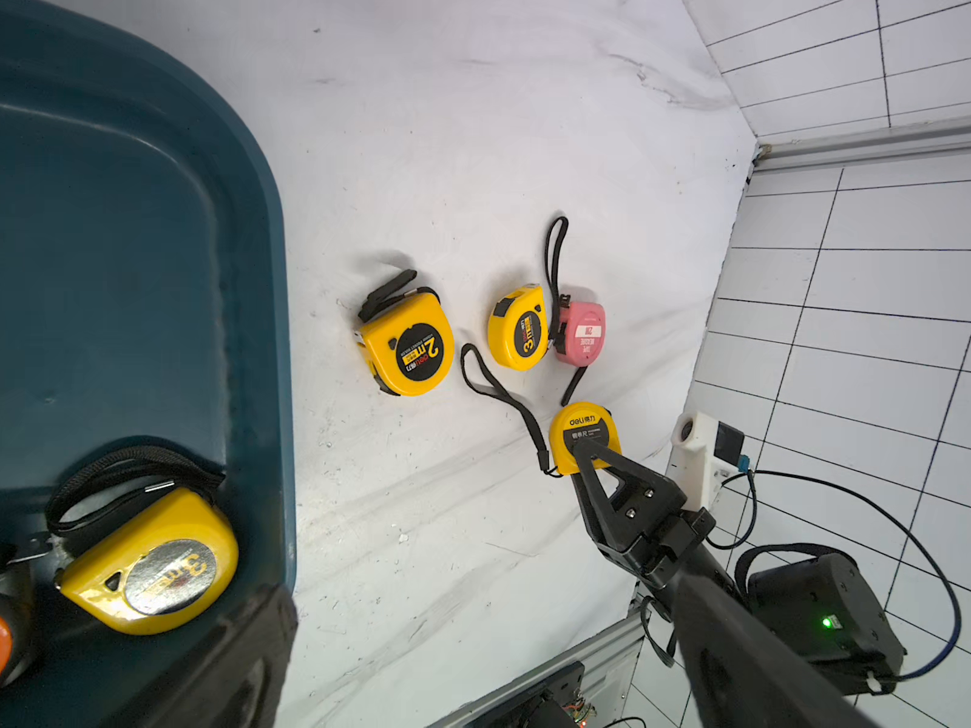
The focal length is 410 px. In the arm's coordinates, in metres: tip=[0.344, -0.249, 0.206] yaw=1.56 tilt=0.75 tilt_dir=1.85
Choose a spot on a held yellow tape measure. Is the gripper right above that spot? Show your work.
Held yellow tape measure: pixel (585, 425)
Where the gripper would land: (287, 427)
Error right in the image ≈ 0.224 m
Error up in the image ≈ -0.060 m
Image right, in the arm's axes = (cos(yaw), sin(yaw)) = (cos(1.56), sin(1.56)) = (0.011, 1.000)
Image up, in the arm's axes = (-sin(yaw), cos(yaw)) = (-1.000, 0.011)
Move = error right × image right + error up × image up = 0.224 × (0.011, 1.000) + (-0.060) × (-1.000, 0.011) = (0.062, 0.223) m
Goal = tip + move = (0.344, -0.249) + (0.062, 0.223) = (0.406, -0.026) m
Length of the move = √(0.062² + 0.223²) = 0.231 m
Lined up (within 0.02 m)? 0.231 ≥ 0.02, so no
